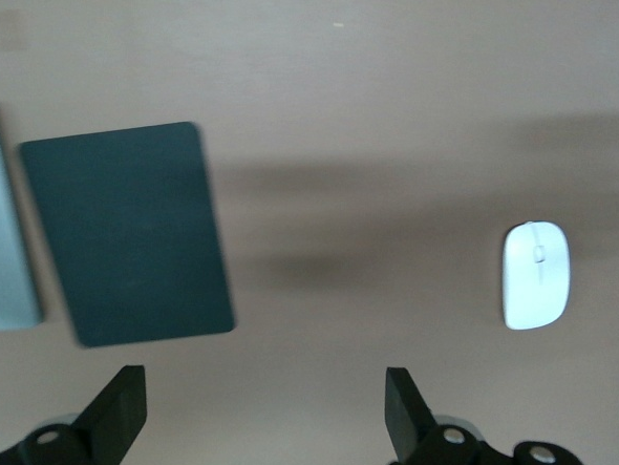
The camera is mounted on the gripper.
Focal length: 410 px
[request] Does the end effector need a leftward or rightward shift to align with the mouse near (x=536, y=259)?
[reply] Right.
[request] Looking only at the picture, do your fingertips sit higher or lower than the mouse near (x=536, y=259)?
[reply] Lower.
